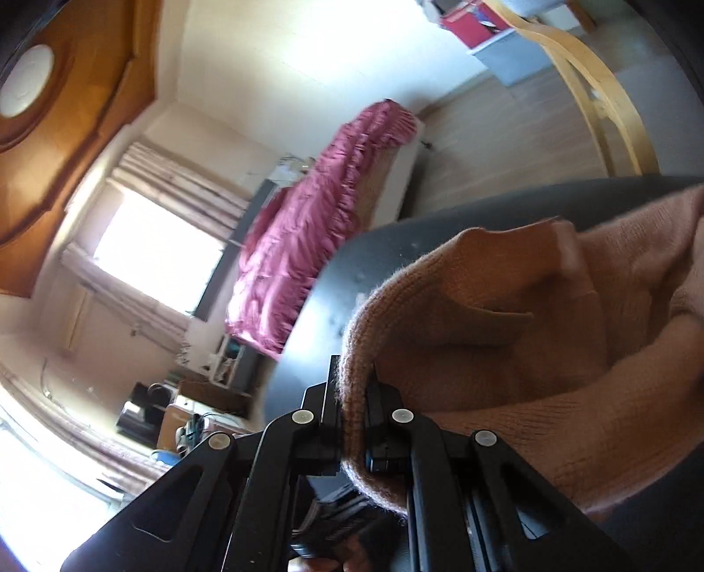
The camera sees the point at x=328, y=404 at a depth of 8.0 cm.
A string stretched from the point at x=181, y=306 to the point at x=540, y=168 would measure 317.5 cm.
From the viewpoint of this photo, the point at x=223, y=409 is 223.4 cm away.
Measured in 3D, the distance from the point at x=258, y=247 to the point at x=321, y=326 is 175.2 cm.
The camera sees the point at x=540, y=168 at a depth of 79.6 cm.
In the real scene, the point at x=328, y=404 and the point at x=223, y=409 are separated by 269.7 cm, point to point.
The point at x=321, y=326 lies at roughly 53.8 cm from the camera.
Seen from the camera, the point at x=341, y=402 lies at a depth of 8.1 cm.
